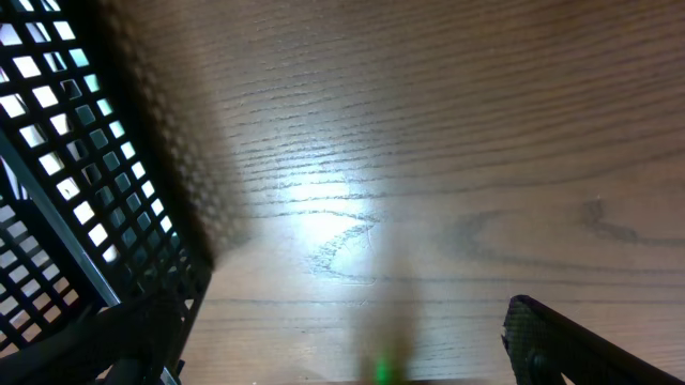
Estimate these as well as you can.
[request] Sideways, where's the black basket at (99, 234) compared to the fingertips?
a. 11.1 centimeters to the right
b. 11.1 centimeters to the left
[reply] b
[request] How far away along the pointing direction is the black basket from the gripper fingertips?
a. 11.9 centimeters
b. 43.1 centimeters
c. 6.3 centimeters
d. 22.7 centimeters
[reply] c
